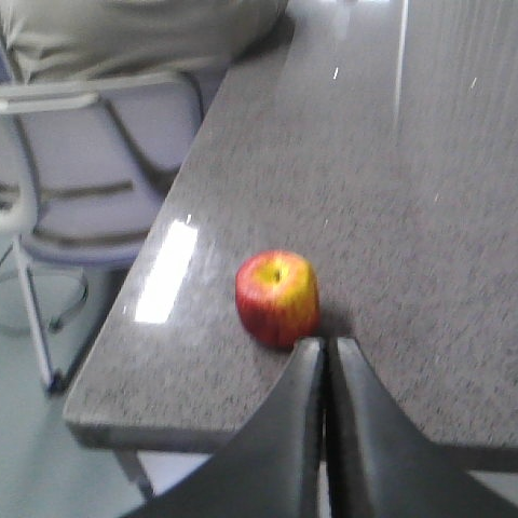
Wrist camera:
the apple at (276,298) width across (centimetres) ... 6.5
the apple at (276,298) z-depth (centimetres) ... 40.6
